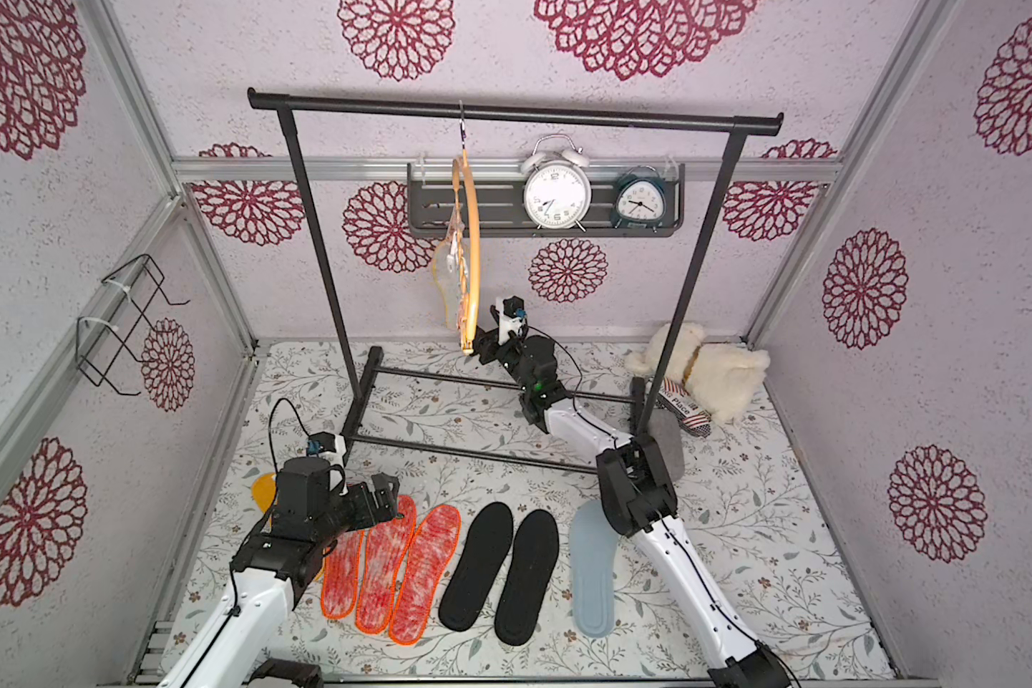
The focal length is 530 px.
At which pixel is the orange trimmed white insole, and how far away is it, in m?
(429, 550), 0.914 m
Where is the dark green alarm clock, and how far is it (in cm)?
(641, 197), 91.7 cm
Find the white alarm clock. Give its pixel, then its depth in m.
(557, 195), 0.888 m
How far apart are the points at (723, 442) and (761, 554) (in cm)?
23.3
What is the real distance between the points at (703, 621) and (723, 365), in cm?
54.7
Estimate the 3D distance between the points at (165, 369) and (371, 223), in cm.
46.8
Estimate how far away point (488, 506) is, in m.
0.971
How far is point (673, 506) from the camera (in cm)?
77.4
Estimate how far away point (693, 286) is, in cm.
76.3
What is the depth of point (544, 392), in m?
0.984
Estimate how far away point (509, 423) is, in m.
1.094
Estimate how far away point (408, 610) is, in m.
0.852
